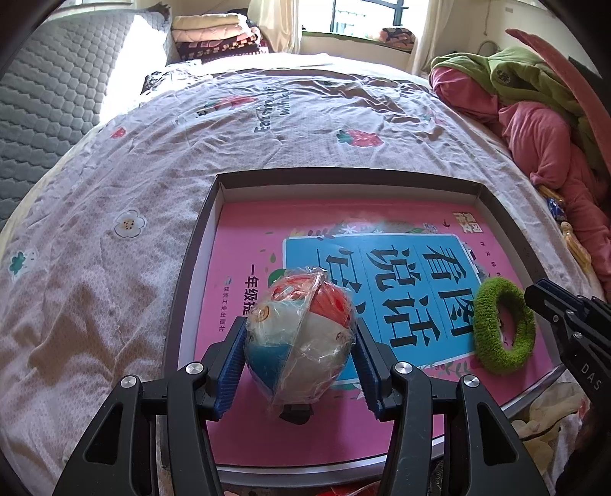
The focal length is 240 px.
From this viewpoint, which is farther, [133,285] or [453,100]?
[453,100]

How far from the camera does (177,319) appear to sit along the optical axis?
0.397 feet

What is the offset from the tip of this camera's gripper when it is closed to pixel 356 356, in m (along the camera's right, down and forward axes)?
(0.024, 0.007, -0.035)

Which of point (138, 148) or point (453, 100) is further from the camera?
point (453, 100)

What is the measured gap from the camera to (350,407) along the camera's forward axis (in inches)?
4.48

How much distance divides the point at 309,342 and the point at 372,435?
0.077m

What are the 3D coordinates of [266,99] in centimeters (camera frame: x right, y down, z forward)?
(-7.1, -32.5, 38.6)

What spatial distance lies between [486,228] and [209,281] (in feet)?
0.927

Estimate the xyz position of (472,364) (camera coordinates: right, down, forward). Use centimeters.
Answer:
(12.1, 7.2, 12.3)

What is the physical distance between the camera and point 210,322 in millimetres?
143

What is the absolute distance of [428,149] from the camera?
318 mm

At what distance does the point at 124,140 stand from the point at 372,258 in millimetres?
454

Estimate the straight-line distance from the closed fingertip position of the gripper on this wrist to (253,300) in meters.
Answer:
0.042

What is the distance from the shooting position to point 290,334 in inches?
3.51

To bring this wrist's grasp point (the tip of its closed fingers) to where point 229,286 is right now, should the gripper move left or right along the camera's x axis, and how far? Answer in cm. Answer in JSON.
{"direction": "left", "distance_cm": 5.1}

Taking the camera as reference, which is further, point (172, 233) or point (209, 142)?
point (209, 142)

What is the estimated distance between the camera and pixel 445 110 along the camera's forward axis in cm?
45.7

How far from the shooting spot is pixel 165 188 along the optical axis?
0.219m

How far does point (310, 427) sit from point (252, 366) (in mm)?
55

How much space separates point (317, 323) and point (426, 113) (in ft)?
1.881

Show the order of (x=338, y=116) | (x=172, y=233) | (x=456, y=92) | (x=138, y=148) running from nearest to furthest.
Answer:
(x=172, y=233) < (x=138, y=148) < (x=338, y=116) < (x=456, y=92)

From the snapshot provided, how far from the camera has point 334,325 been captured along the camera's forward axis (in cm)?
9.5

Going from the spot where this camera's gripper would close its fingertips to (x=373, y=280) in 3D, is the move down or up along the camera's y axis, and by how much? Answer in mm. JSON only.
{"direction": "up", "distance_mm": 21}

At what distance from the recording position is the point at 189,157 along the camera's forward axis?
10.04 inches

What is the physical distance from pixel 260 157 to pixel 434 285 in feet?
0.779

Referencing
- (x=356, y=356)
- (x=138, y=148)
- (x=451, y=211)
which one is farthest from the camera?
(x=138, y=148)

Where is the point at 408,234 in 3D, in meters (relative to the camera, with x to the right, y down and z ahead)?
(0.095, -0.025, 0.196)
